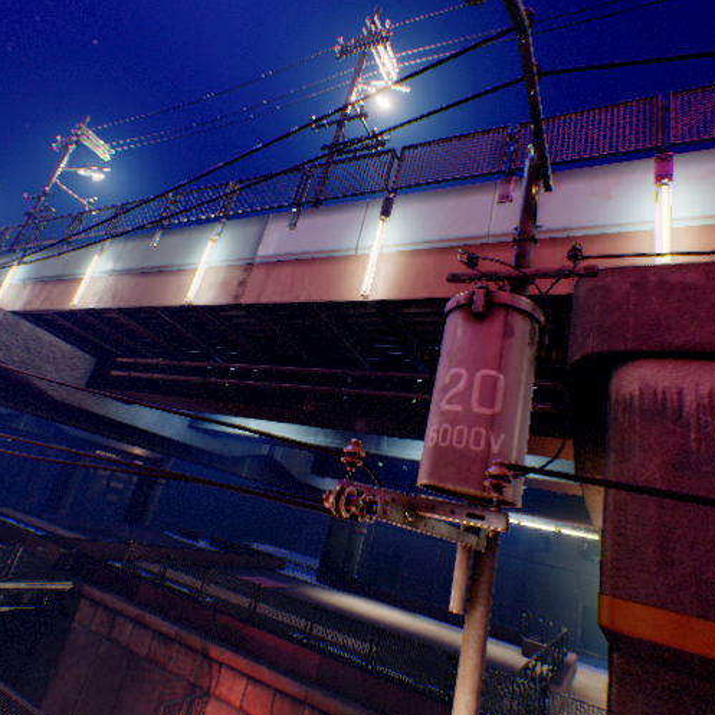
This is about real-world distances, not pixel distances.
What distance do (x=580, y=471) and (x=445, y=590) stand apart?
135 feet

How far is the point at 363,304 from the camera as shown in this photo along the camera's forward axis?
9.36m

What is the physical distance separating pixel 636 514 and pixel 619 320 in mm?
2429

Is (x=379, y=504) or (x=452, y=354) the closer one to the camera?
(x=379, y=504)

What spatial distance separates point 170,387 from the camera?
16060 millimetres

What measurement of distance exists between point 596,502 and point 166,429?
59.0 ft

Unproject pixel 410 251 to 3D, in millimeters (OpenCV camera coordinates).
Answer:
(1068, -2141, 9153)

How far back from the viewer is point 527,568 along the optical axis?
44048mm

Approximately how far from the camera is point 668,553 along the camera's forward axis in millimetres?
4859

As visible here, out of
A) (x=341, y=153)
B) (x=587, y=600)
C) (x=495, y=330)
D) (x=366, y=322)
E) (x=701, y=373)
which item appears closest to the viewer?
(x=495, y=330)

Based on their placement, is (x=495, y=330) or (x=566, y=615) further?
(x=566, y=615)

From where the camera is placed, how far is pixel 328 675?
14.8 m

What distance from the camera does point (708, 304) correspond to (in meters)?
5.57

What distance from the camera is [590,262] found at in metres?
7.35

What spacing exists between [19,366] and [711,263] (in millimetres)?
19428

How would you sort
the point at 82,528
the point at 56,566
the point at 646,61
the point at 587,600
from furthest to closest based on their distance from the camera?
the point at 587,600 > the point at 82,528 > the point at 56,566 > the point at 646,61

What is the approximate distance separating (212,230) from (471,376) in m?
10.8

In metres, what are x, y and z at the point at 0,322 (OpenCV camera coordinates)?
(-12.01, -1.19, 15.76)

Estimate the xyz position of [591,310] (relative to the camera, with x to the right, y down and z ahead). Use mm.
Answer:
(3225, -663, 6254)

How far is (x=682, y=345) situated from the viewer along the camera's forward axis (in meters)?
5.51

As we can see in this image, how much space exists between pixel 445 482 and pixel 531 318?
5.03 feet

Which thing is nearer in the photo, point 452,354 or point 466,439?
point 466,439

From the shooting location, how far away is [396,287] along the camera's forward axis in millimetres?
8946
